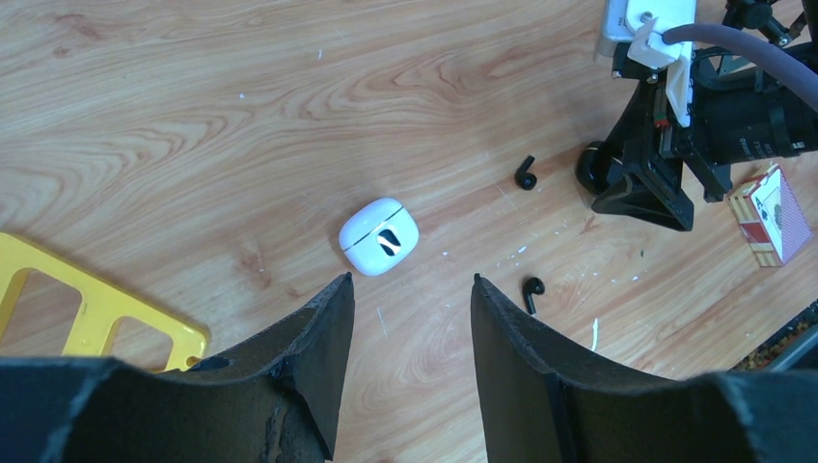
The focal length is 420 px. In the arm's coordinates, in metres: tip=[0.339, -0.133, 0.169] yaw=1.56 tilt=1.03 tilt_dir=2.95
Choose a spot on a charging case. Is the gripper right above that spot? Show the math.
Charging case: pixel (379, 235)
Spot straight below the gripper: (347, 283)
Gap right in the picture ≈ 0.017 m
Gap up in the picture ≈ 0.032 m
Picture right, in the arm's axes = (cos(yaw), sin(yaw)) = (cos(1.56), sin(1.56)) = (0.011, 1.000)
Picture up, in the arm's axes = (-sin(yaw), cos(yaw)) = (-1.000, 0.011)
Move = gap right · picture right + gap up · picture up = 0.017 · (0.011, 1.000) + 0.032 · (-1.000, 0.011) = (-0.032, 0.017) m
Target = tip + move = (0.339, -0.133) + (-0.032, 0.017) = (0.307, -0.116) m
Length of the move = √((-0.032)² + 0.017²) = 0.036 m
Lined up (within 0.02 m)? 0.036 ≥ 0.02, so no
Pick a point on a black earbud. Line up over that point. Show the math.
Black earbud: pixel (524, 177)
Spot straight below the gripper: (347, 283)
Gap right in the picture ≈ 0.141 m
Gap up in the picture ≈ 0.089 m
Picture right, in the arm's axes = (cos(yaw), sin(yaw)) = (cos(1.56), sin(1.56)) = (0.011, 1.000)
Picture up, in the arm's axes = (-sin(yaw), cos(yaw)) = (-1.000, 0.011)
Move = gap right · picture right + gap up · picture up = 0.141 · (0.011, 1.000) + 0.089 · (-1.000, 0.011) = (-0.087, 0.142) m
Target = tip + move = (0.339, -0.133) + (-0.087, 0.142) = (0.252, 0.009) m
Length of the move = √((-0.087)² + 0.142²) = 0.167 m
Already lined up (within 0.02 m)? 0.167 ≥ 0.02, so no
